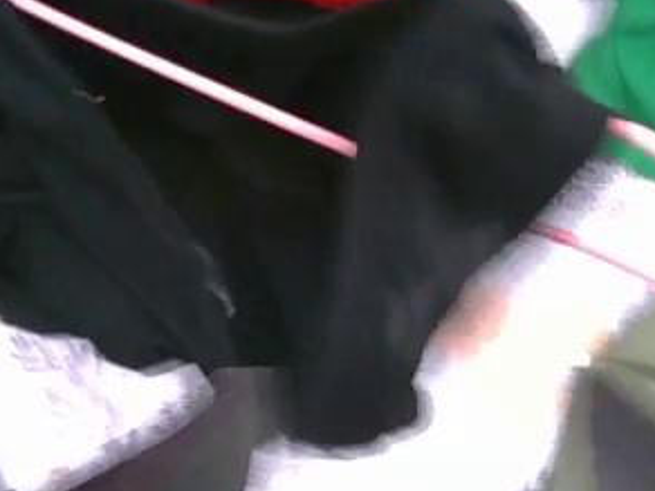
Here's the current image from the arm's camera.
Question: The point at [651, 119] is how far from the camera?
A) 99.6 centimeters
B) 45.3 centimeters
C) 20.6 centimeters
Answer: B

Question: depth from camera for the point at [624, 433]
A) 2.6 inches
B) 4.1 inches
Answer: B

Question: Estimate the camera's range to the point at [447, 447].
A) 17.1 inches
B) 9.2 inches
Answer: A

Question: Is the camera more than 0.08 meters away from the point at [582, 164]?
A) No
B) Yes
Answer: B

